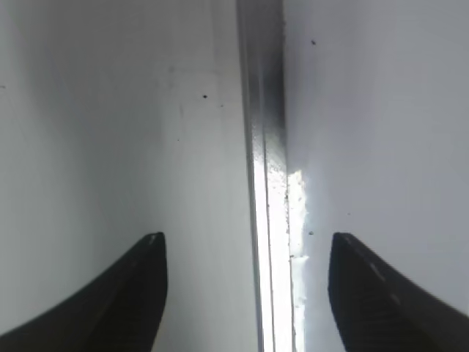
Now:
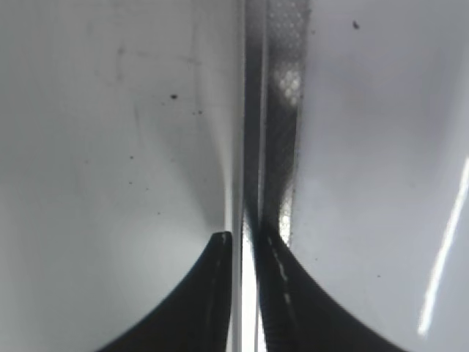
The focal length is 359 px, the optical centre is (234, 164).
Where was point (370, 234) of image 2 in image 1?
[342, 185]
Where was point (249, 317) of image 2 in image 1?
[262, 254]
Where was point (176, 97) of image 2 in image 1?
[207, 95]
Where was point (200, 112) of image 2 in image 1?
[222, 104]
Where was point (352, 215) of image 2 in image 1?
[328, 171]
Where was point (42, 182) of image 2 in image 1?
[124, 156]
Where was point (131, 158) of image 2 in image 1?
[179, 137]
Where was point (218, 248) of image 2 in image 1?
on the gripper
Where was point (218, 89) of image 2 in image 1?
[233, 88]
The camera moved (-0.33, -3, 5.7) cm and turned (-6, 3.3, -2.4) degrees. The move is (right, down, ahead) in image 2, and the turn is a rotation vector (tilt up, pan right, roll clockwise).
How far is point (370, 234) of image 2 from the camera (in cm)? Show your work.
In image 1: (342, 185)
Lens distortion: small
With the camera's turn undone = (342, 185) rotated by (6, -3.3, 2.4) degrees = (320, 151)
Shift in y = 151 − 234 = -83 px
Pixels from centre = 151 − 164 = -13 px
Depth = (focal length × move down − pixels from centre × move ahead) / shift = (359 × (-3) − (-13) × 5.7) / (-83) = (-1077 − (-74.1)) / (-83) = -1002.9 / (-83) = 12.1 cm
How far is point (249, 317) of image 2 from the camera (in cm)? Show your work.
In image 1: (262, 254)
Lens distortion: small
With the camera's turn undone = (262, 254) rotated by (6, -3.3, 2.4) degrees = (238, 215)
Shift in y = 215 − 317 = -102 px
Pixels from centre = 215 − 164 = 51 px
Depth = (focal length × move down − pixels from centre × move ahead) / shift = (359 × (-3) − 51 × 5.7) / (-102) = (-1077 − 290.7) / (-102) = -1367.7 / (-102) = 13.4 cm
